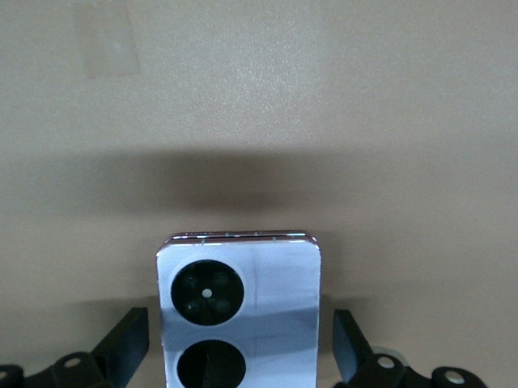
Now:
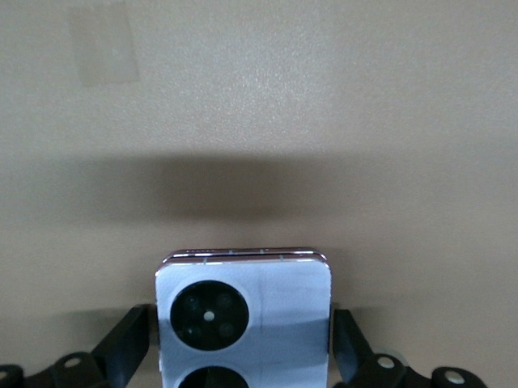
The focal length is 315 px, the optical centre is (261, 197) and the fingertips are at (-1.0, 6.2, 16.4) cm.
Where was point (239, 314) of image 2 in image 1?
[234, 291]
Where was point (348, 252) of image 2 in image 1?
[338, 236]
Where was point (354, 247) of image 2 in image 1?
[344, 231]
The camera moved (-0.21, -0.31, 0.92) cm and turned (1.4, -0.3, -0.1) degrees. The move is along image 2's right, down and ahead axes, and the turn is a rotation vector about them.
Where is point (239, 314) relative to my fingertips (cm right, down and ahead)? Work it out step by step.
Match in image 1: (234, 291)
Lens distortion: small
Corrected for the turn = (234, 291) rotated by (-1.4, 0.3, 0.1) degrees = (235, 299)
Parallax in y = 299 − 314 = -15 px
Pixels from centre = 299 − 197 = 102 px
Depth = (focal length × move down − pixels from centre × move ahead) ÷ parallax = (315 × (-0.31) − 102 × 0.92) ÷ (-15) = (-97.65 − 93.84) ÷ (-15) = -191.49 ÷ (-15) = 12.8 cm
Right of the camera = (x − centre x) × depth ÷ focal length = (239 − 261) × 12.8 ÷ 315 = -0.9 cm
Down from the camera = (y − centre y) × depth ÷ focal length = (314 − 197) × 12.8 ÷ 315 = 4.8 cm
Offset = (right, down, depth) − fingertips = (-0.9, 4.8, 12.8) − (-1.0, 6.2, 16.4) = (0.1, -1.4, -3.6) cm
Between the fingers? maybe
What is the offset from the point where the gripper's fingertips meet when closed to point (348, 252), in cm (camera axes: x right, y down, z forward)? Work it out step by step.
Match in image 1: (338, 236)
Lens distortion: small
Corrected for the turn = (338, 236) rotated by (-1.4, 0.3, 0.1) degrees = (340, 244)
Parallax in x = 340 − 348 = -8 px, too small to triangulate
Estimated depth ≈ 14.6 cm
Right of the camera = (x − centre x) × depth ÷ focal length = (348 − 261) × 14.6 ÷ 315 = 4.0 cm
Down from the camera = (y − centre y) × depth ÷ focal length = (252 − 197) × 14.6 ÷ 315 = 2.5 cm
Offset = (right, down, depth) − fingertips = (4.0, 2.5, 14.6) − (-1.0, 6.2, 16.4) = (5.0, -3.7, -1.8) cm
Between the fingers? no
